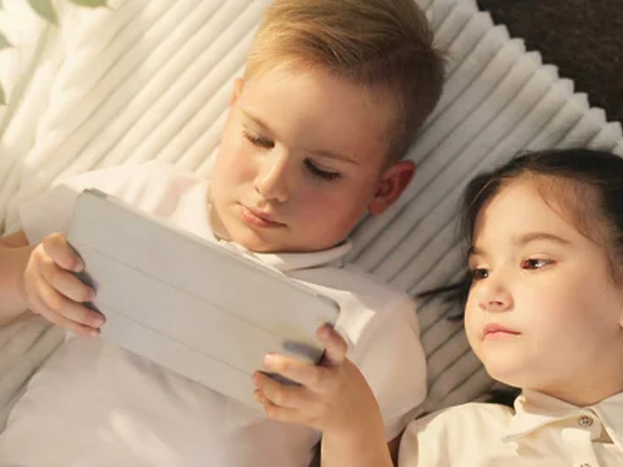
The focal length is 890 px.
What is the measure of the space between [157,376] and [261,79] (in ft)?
1.19

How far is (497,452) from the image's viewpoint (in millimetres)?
1019

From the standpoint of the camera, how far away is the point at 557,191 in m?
1.02

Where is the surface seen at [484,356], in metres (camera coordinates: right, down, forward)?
(0.20, 0.14, 1.01)

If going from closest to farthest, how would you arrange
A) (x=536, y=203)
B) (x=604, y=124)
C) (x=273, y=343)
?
1. (x=273, y=343)
2. (x=536, y=203)
3. (x=604, y=124)

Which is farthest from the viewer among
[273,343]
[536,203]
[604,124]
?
[604,124]

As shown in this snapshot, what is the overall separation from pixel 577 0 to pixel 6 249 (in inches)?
33.9

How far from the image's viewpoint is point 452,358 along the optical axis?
1187 mm

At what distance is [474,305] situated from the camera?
1.02m

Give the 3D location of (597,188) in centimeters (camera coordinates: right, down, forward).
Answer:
(33, -5, 103)

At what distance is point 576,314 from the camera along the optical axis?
3.19 ft

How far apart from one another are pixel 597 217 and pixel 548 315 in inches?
5.4

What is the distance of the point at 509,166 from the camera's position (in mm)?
1112

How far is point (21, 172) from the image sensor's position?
45.9 inches

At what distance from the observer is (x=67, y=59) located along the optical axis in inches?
47.5

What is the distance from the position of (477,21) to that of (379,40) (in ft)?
0.84

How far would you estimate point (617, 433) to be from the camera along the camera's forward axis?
99 cm

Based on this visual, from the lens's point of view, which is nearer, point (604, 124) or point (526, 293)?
point (526, 293)

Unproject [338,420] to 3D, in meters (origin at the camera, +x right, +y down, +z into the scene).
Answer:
(0.03, 0.19, 0.92)

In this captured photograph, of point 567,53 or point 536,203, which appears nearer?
point 536,203

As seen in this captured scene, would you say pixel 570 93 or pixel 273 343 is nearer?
pixel 273 343

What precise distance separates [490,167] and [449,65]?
0.15 meters

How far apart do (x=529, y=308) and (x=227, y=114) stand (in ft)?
1.62
